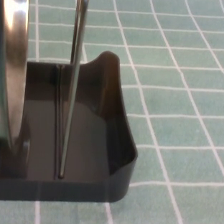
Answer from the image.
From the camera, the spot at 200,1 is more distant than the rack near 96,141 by 27.5 cm.
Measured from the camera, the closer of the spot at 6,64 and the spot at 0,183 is the spot at 6,64.
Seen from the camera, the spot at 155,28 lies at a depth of 56.5 cm.
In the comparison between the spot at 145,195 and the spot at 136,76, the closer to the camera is the spot at 145,195.
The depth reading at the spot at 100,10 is 58.0 cm.
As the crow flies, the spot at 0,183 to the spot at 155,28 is 33.6 cm.
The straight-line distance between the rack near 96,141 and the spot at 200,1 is 36.2 cm.
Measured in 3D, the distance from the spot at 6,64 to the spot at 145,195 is 17.0 cm.
